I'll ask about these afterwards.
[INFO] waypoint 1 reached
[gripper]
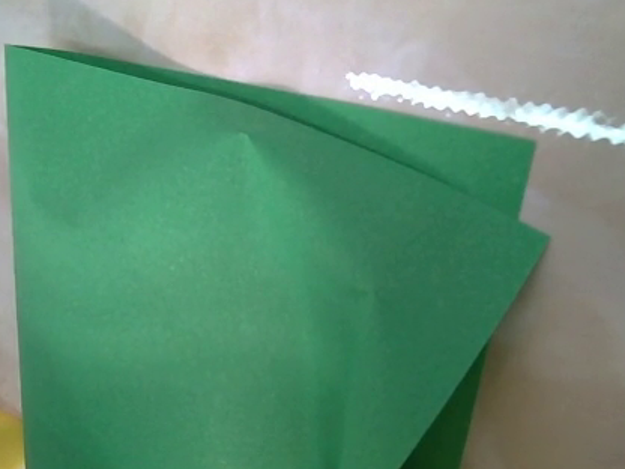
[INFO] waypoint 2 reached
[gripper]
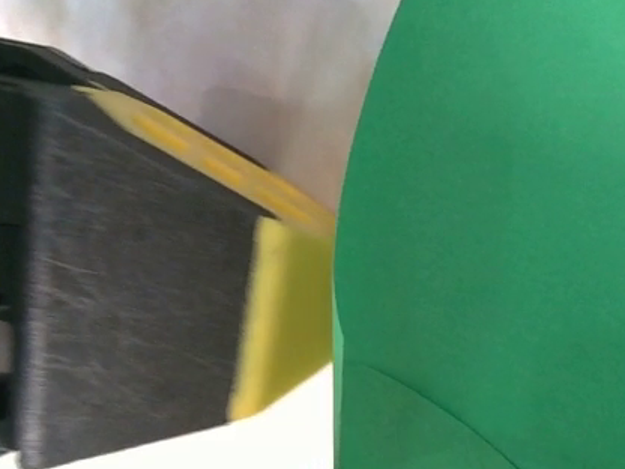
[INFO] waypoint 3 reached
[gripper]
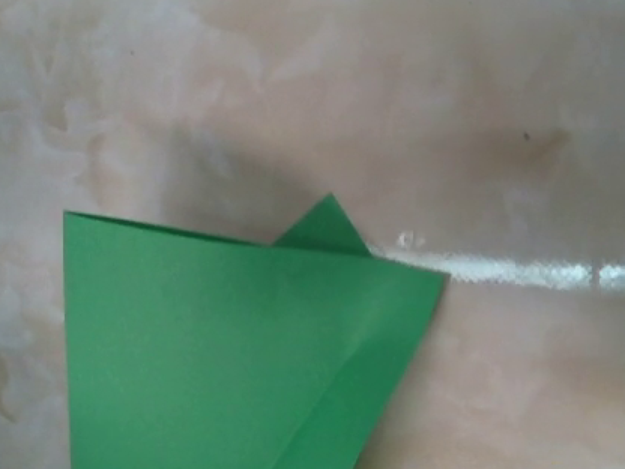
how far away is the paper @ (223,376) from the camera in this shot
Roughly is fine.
about 16 centimeters

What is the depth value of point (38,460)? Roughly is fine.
about 21 centimeters

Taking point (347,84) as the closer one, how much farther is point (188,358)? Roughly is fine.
about 2 centimeters

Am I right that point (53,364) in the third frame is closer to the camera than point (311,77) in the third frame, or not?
no

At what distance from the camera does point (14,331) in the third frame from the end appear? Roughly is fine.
about 15 centimeters

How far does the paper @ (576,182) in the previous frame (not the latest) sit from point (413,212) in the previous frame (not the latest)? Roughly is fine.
about 3 centimeters

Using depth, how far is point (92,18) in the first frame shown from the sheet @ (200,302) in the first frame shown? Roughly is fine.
about 5 centimeters

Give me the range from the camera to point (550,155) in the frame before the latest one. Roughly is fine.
about 10 centimeters

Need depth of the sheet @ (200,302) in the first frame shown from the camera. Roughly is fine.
about 10 centimeters

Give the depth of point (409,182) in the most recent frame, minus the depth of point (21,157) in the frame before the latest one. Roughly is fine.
5 centimeters

